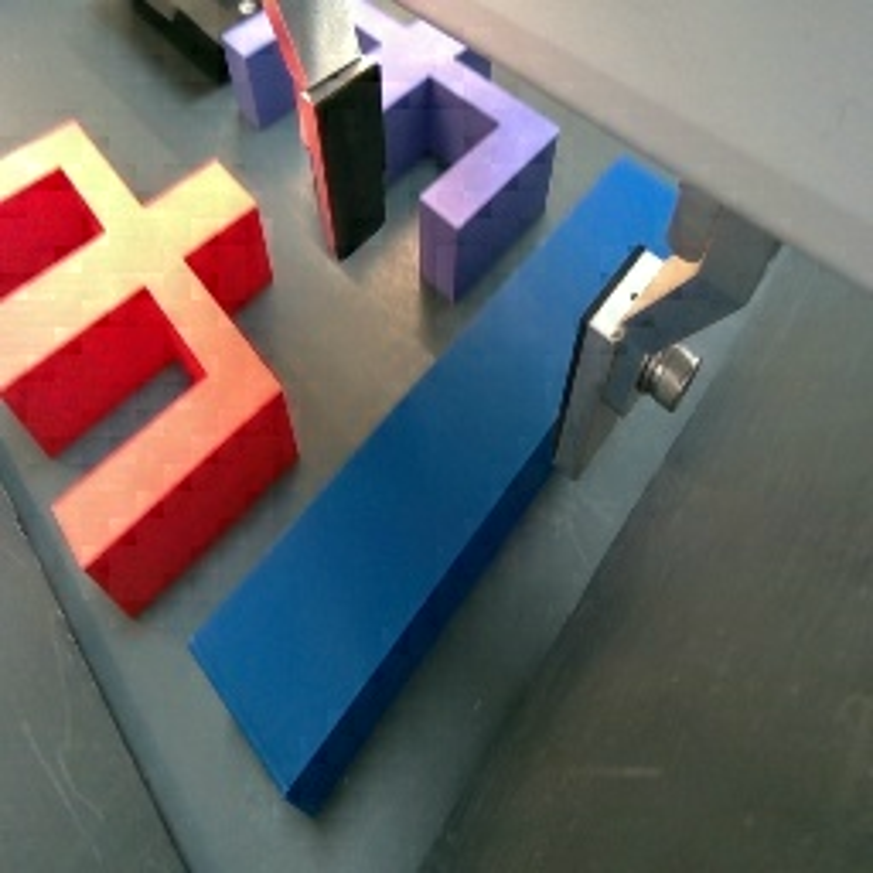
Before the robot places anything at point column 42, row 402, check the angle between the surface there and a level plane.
about 89 degrees
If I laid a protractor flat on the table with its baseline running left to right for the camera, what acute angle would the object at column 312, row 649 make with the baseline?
about 48 degrees
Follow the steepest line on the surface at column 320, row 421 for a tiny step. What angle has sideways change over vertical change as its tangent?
about 90 degrees
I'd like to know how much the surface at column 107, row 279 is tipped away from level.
about 0 degrees
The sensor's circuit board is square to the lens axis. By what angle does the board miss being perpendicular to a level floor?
about 56 degrees
